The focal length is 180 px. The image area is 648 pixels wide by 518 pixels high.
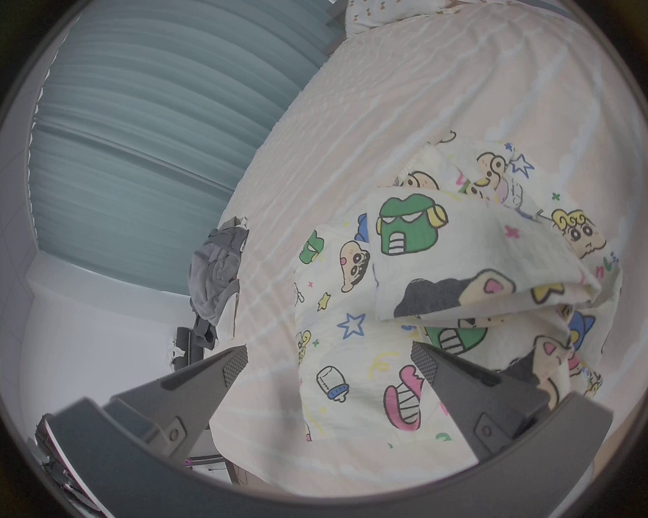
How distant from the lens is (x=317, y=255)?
21.6 centimetres

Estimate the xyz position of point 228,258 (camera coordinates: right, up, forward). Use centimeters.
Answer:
(-32.0, 0.1, 54.6)

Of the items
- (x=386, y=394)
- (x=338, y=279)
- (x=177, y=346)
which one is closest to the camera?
(x=386, y=394)

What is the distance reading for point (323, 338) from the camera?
0.158 metres

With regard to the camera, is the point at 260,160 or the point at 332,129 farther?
the point at 260,160

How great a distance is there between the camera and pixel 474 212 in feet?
0.238

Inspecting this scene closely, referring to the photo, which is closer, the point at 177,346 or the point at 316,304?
the point at 316,304

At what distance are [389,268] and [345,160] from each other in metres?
0.239

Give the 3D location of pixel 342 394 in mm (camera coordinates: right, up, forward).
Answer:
(15, -110, 121)

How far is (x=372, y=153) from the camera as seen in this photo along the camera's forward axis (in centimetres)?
22.6

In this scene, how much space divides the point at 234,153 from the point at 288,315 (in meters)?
1.417

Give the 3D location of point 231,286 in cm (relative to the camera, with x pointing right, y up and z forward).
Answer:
(-27.5, -8.2, 48.2)

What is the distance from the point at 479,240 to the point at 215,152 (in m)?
1.582

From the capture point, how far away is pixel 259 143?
1.166 m

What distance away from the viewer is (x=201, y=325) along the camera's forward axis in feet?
1.847

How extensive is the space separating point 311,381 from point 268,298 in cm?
22.3

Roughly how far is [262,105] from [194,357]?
8.407ft

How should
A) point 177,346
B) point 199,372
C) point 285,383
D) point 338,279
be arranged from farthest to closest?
point 177,346 > point 285,383 > point 338,279 > point 199,372

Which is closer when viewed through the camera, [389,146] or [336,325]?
[336,325]

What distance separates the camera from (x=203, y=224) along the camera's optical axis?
144.6cm

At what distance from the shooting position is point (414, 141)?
178 millimetres

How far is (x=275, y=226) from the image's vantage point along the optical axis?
15.91 inches

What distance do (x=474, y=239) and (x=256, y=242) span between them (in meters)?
0.492
